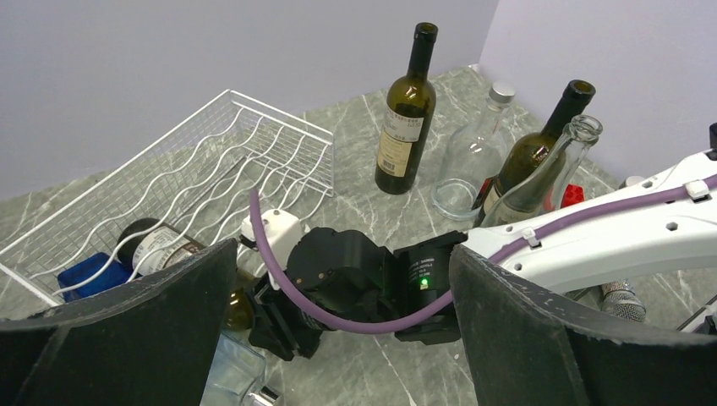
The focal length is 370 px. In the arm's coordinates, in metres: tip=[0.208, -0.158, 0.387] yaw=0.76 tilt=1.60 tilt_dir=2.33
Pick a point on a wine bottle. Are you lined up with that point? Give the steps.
Wine bottle: at (531, 148)
Spot straight below the gripper: below the image
Gap right in the image ~ 0.242 m
Gap up in the image ~ 0.275 m
Image right, in the arm's axes = (cos(yaw), sin(yaw)) = (cos(0.76), sin(0.76)) = (0.725, 0.689)
Image up, in the arm's axes = (-sin(yaw), cos(yaw)) = (-0.689, 0.725)
Move = gap right * image right + gap up * image up = 0.242 * (0.725, 0.689) + 0.275 * (-0.689, 0.725) = (-0.014, 0.366) m
Target = tip + move = (0.208, -0.158) + (-0.014, 0.366) = (0.194, 0.208) m
Distance to move = sqrt((-0.014)**2 + 0.366**2) = 0.366 m
Lined up (within 0.02 m)? 0.366 >= 0.02, so no
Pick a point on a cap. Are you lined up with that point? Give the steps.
Cap: at (501, 92)
Spot straight below the gripper: below the image
Gap right in the image ~ 0.204 m
Gap up in the image ~ 0.338 m
Image right, in the arm's axes = (cos(yaw), sin(yaw)) = (cos(0.76), sin(0.76)) = (0.725, 0.689)
Image up, in the arm's axes = (-sin(yaw), cos(yaw)) = (-0.689, 0.725)
Move = gap right * image right + gap up * image up = 0.204 * (0.725, 0.689) + 0.338 * (-0.689, 0.725) = (-0.085, 0.386) m
Target = tip + move = (0.208, -0.158) + (-0.085, 0.386) = (0.123, 0.228) m
Distance to move = sqrt((-0.085)**2 + 0.386**2) = 0.395 m
Lined up (within 0.02 m)? 0.395 >= 0.02, so no
